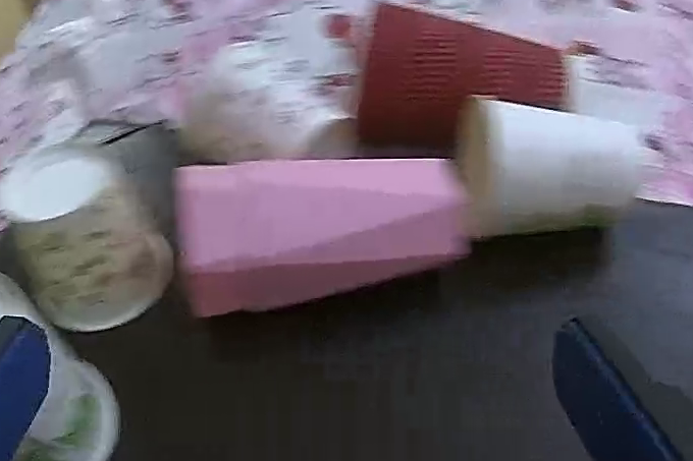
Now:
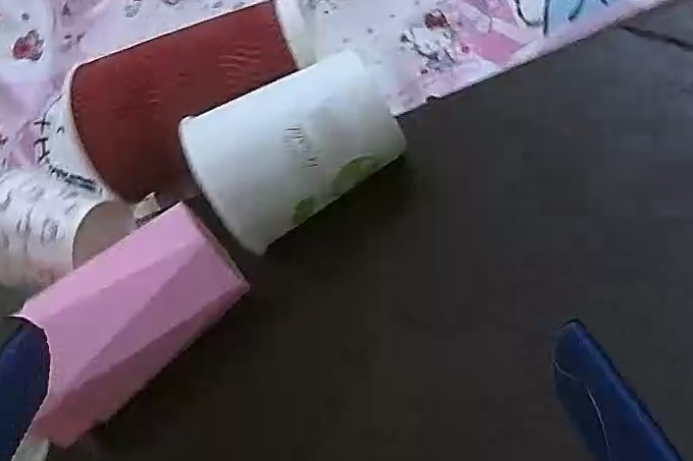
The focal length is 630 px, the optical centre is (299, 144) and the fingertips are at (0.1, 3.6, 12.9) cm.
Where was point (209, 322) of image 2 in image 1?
[409, 272]
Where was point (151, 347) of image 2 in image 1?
[357, 265]
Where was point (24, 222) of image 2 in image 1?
[258, 93]
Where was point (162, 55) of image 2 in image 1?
[467, 37]
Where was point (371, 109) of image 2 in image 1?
[630, 176]
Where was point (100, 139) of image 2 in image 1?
[382, 68]
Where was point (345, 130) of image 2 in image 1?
[608, 180]
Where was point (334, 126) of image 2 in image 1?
[603, 171]
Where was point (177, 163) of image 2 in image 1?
[446, 127]
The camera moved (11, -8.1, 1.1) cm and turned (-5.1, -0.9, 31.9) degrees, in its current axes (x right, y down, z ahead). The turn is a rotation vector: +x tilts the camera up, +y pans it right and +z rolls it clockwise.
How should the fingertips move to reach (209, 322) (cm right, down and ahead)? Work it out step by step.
Same point in image 1: (409, 272)
Lens distortion: small
With the camera's turn undone = (409, 272) rotated by (5.1, 0.9, -31.9) degrees = (453, 138)
Shift in x = 453 - 209 = 244 px
Pixels from centre = 453 - 299 = 154 px
Depth = (focal length * move right - pixels from centre * move ahead) / shift = (630 * 11 - 154 * 1.1) / 244 = (6930 - 169.4) / 244 = 6760.6 / 244 = 27.7 cm
Right of the camera ~ -4.1 cm
Down from the camera ~ 8.1 cm
Offset = (right, down, depth) - fingertips = (-4.1, 8.1, 27.7) - (0.1, 3.6, 12.9) = (-4.2, 4.5, 14.8) cm
Between the fingers? no
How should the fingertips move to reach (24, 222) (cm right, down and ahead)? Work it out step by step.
Same point in image 1: (258, 93)
Lens distortion: too large to triangulate
Depth ~ 30.5 cm
Right of the camera ~ -14.3 cm
Down from the camera ~ 4.1 cm
Offset = (right, down, depth) - fingertips = (-14.3, 4.1, 30.5) - (0.1, 3.6, 12.9) = (-14.4, 0.5, 17.6) cm
Between the fingers? no
